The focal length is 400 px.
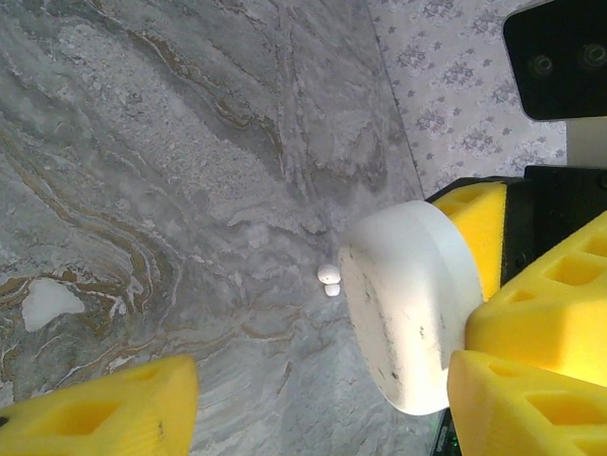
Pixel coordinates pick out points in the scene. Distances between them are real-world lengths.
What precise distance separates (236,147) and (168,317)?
0.124 meters

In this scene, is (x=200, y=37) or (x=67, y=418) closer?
(x=67, y=418)

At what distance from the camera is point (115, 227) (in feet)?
0.593

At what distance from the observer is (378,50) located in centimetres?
63.1

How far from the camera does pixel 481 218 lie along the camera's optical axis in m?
0.143

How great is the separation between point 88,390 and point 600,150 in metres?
0.179

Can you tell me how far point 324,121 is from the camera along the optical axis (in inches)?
15.58

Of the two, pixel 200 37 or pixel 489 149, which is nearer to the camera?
pixel 200 37

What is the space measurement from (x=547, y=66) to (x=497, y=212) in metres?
0.053

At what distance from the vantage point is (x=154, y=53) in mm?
224

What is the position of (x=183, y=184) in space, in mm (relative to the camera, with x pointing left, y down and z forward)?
(66, -24, 221)

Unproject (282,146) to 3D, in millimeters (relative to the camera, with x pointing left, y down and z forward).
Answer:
(17, -65, 317)

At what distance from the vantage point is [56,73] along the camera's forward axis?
174mm

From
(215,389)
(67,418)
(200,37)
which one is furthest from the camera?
(200,37)

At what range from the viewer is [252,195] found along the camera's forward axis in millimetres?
270

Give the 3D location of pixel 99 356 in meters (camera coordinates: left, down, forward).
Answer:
(0.082, 0.052, 0.162)

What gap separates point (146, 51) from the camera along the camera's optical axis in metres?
0.220

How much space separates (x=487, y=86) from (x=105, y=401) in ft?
2.328

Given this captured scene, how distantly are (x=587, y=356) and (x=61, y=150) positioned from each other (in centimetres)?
19.3

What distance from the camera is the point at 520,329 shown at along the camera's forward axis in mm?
88

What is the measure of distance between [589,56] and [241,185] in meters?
0.194

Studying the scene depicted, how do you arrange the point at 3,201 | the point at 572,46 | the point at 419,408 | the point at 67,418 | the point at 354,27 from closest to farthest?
the point at 67,418 → the point at 419,408 → the point at 572,46 → the point at 3,201 → the point at 354,27

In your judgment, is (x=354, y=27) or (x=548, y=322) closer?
(x=548, y=322)
